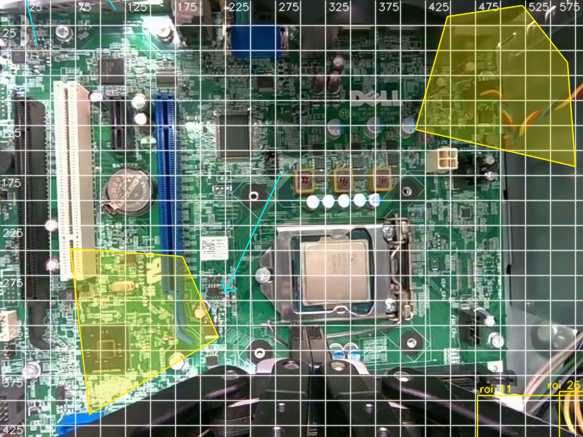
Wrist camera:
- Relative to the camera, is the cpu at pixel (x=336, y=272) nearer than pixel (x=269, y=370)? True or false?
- False
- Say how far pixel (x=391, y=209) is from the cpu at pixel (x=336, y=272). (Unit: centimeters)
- About 4.2 centimetres
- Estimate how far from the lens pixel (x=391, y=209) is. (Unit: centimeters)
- About 18.4 centimetres
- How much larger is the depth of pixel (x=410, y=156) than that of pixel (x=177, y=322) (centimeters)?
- About 2.4 centimetres
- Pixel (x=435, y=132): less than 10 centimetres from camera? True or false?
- False
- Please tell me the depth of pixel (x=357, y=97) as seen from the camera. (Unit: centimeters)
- About 18.3 centimetres
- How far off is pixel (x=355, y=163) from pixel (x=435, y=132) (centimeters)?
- About 4.4 centimetres
